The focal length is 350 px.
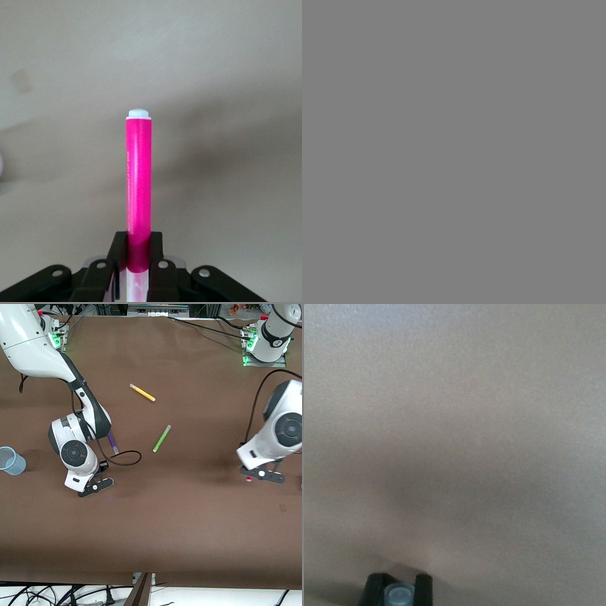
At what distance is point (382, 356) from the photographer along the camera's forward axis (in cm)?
13.6

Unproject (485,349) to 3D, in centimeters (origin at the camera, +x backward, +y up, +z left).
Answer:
(-14.0, 4.1, -1.2)

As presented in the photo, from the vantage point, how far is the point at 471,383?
0.466 feet

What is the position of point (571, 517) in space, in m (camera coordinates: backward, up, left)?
(-0.158, -0.027, -0.051)

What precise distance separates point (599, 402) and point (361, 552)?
0.389 ft

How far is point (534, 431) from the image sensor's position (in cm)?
14.8

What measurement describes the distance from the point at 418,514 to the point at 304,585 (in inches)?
2.42

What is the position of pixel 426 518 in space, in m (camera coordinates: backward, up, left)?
(-0.151, -0.027, 0.013)

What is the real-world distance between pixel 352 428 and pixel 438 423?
0.114 ft

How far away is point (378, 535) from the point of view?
15.0 centimetres

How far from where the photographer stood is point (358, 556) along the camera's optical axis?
15.1 centimetres

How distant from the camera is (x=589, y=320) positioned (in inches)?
5.60

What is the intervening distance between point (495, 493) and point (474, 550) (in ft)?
0.09

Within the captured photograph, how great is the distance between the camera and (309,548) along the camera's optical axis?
0.485 ft

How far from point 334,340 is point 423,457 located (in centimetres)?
5.7

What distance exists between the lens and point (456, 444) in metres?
0.15

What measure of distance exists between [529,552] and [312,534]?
96 millimetres

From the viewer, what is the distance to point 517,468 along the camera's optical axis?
5.94 inches
